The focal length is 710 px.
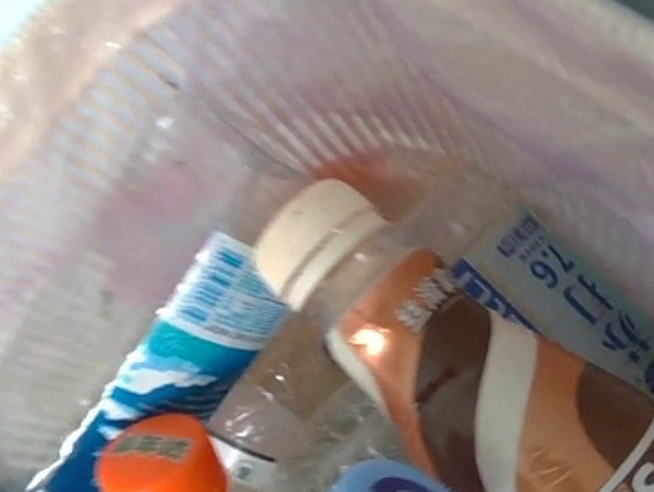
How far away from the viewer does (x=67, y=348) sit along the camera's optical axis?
232mm

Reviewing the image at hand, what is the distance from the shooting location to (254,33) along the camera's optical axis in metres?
0.184

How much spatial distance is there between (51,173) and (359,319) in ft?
0.339

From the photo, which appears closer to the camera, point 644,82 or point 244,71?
point 644,82

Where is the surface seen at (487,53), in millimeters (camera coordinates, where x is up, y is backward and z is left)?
(38, -144, -32)

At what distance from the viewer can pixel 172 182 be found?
220mm

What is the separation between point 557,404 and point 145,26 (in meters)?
0.131

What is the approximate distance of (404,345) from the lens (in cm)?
15.5

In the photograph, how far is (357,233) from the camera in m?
0.167

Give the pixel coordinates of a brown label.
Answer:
(552, 438)

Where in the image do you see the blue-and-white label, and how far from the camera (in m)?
[182,354], 0.190 m

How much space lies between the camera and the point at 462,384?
0.149 metres

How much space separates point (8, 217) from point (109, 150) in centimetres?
3.4

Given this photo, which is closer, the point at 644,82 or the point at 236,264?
the point at 644,82

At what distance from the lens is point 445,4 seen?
0.146 m

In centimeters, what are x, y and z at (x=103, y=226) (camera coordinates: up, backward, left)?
(0.6, -21.9, 6.9)

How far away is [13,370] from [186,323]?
0.077 metres

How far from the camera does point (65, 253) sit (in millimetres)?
217

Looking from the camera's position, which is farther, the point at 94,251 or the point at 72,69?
the point at 94,251
